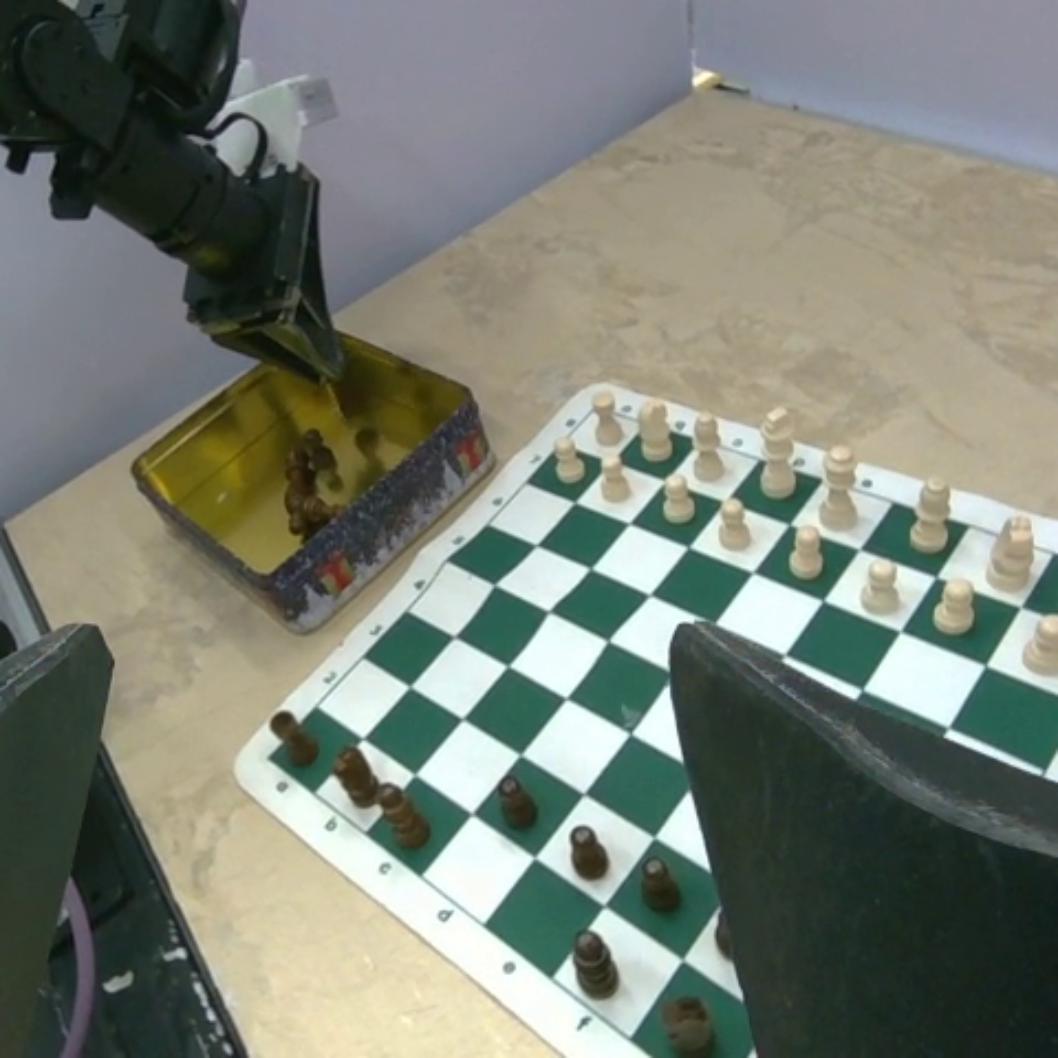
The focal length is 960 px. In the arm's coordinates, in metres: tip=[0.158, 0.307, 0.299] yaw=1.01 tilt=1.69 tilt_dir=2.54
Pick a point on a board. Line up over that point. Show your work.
Board: pixel (492, 682)
Going straight down, the gripper lands: below the image
Offset right in the image ≈ -0.035 m
Offset up in the image ≈ 0.206 m
Image right, in the arm's axes = (cos(yaw), sin(yaw)) = (cos(1.01), sin(1.01)) = (0.532, 0.847)
Image up, in the arm's axes = (-sin(yaw), cos(yaw)) = (-0.847, 0.532)
Move = offset right × image right + offset up × image up = -0.035 × (0.532, 0.847) + 0.206 × (-0.847, 0.532) = (-0.193, 0.080) m
Target = tip + move = (0.158, 0.307) + (-0.193, 0.080) = (-0.035, 0.387) m
Distance to move = √((-0.193)² + 0.080²) = 0.209 m
Lined up to begin with (within 0.02 m)? 0.209 ≥ 0.02, so no
